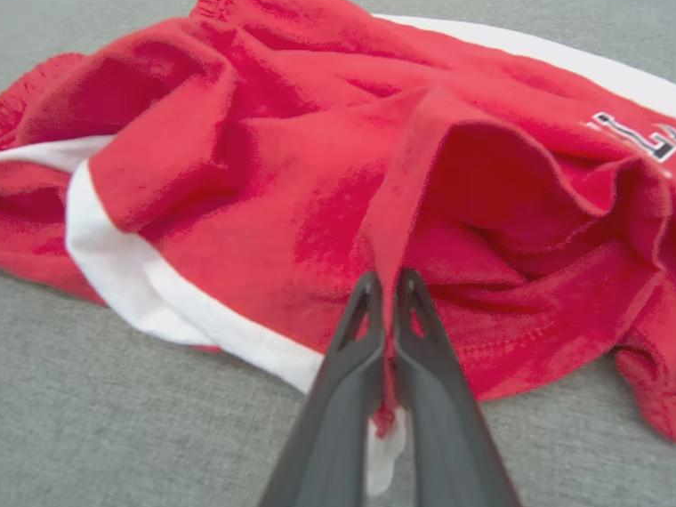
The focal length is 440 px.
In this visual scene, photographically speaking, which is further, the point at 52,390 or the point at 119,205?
the point at 52,390

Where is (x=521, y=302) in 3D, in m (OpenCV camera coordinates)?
(0.050, 0.014, 0.117)

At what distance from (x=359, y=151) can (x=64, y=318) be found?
129mm

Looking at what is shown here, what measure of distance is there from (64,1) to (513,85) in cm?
40.9

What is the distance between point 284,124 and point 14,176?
0.108m

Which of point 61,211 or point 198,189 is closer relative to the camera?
point 198,189

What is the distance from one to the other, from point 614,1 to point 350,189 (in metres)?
0.256

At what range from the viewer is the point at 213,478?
0.128 m

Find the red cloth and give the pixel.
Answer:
(426, 180)

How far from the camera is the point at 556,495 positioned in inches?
4.25

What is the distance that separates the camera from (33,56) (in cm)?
30.7

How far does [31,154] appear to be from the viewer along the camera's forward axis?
0.164m

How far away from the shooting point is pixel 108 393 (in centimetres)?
14.9

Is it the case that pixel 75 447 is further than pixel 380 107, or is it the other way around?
pixel 75 447

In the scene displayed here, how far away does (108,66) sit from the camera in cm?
14.3

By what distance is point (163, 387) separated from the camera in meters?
0.146

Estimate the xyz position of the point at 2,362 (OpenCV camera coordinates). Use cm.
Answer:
(-11.9, 3.9, 16.4)

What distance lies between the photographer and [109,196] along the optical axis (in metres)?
0.126
